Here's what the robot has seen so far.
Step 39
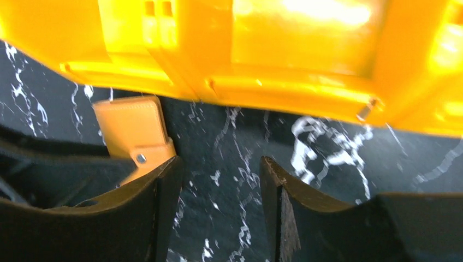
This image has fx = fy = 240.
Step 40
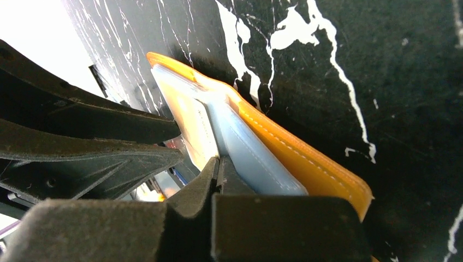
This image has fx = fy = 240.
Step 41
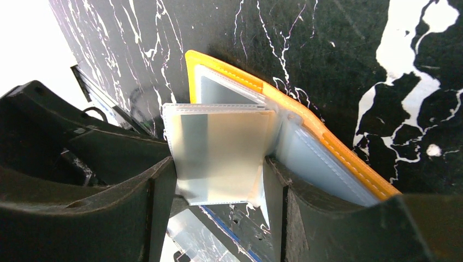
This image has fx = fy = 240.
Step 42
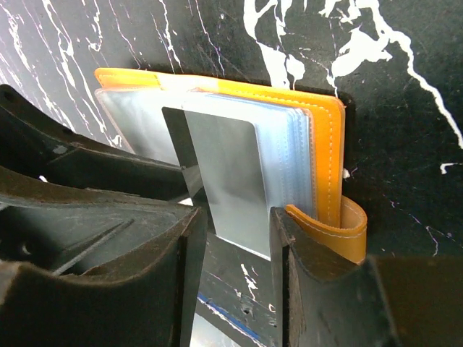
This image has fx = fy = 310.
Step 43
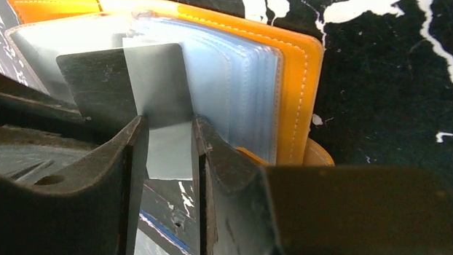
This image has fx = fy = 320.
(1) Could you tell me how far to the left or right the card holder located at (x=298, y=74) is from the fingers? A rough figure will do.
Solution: Right by 0.04 meters.
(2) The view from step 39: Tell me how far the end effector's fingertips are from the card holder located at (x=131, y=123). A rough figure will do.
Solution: Approximately 0.11 meters.
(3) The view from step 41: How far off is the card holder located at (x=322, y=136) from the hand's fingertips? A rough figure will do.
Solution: Approximately 0.07 meters.
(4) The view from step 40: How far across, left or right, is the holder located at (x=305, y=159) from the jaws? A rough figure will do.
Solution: Right by 0.03 meters.
